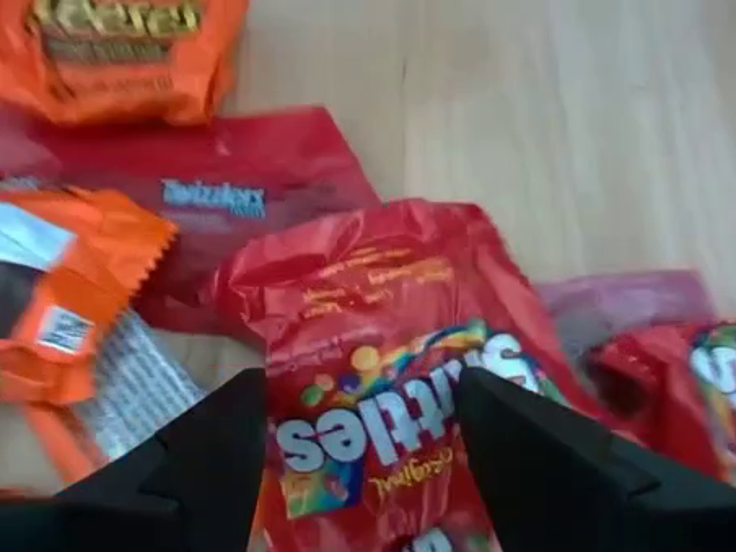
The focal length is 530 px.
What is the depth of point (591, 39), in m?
0.16
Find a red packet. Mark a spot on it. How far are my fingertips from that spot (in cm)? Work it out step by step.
Where the fingertips would meet: at (364, 386), depth ~ 10.9 cm
Red packet: at (381, 295), depth ~ 11.5 cm
Forward = object depth - fingertip depth = 11.5 - 10.9 = 0.6 cm
Right of the fingertips ~ 0.4 cm
Down from the fingertips ~ -1.9 cm
Total distance = sqrt(forward**2 + right**2 + down**2) = sqrt(0.6**2 + 0.4**2 + (-1.9)**2) = 2.0 cm
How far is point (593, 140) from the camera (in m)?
0.15
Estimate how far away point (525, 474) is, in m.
0.08
